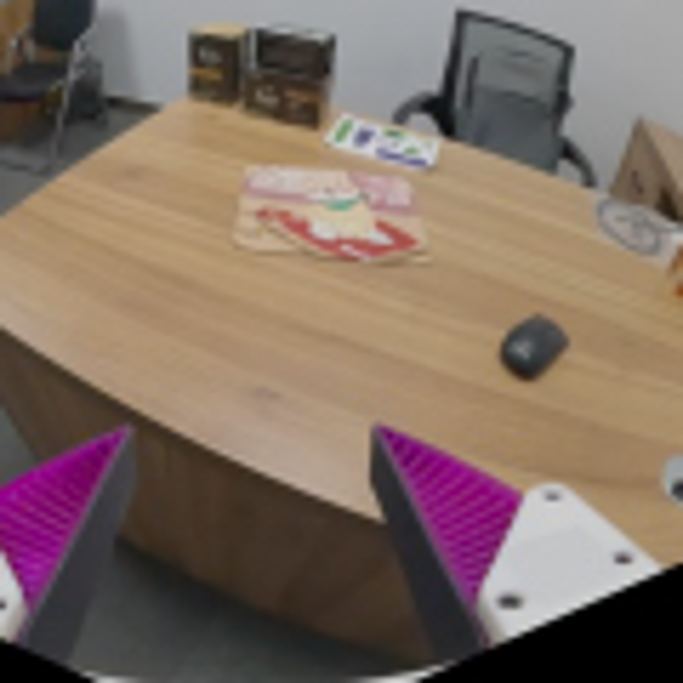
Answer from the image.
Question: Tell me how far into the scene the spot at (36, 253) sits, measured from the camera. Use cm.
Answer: 54.3 centimetres.

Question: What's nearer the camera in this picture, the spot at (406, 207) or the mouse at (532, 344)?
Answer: The mouse at (532, 344).

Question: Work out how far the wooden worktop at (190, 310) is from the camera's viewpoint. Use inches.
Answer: 20.9 inches.

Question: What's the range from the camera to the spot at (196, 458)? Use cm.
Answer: 46.2 centimetres.

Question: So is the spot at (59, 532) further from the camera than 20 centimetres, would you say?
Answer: No.

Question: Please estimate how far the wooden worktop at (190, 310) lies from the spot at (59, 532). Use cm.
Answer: 45.5 centimetres.

